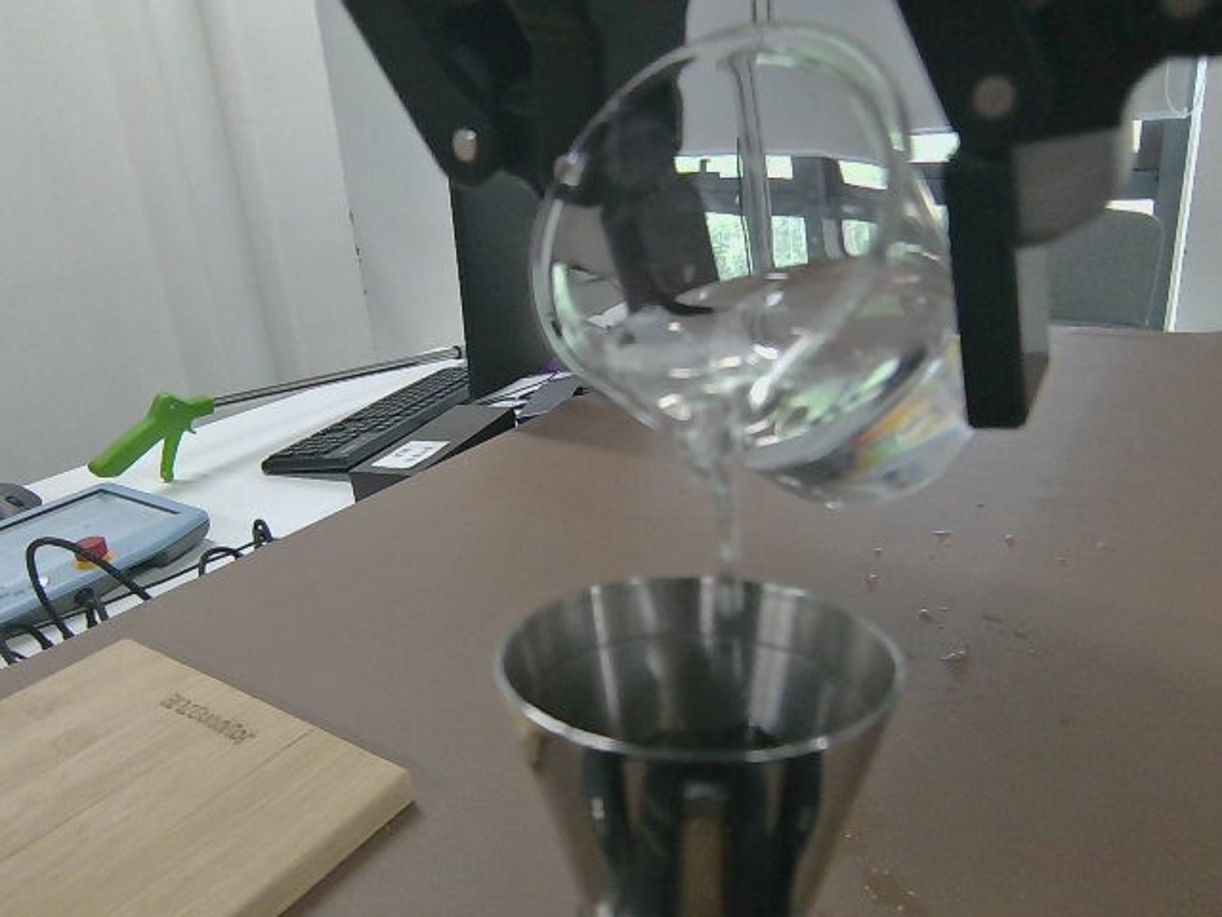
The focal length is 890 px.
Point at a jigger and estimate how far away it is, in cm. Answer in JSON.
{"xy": [701, 717], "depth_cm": 12.4}
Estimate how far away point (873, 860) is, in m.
0.34
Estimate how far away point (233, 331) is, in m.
2.48
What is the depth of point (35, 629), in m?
0.67
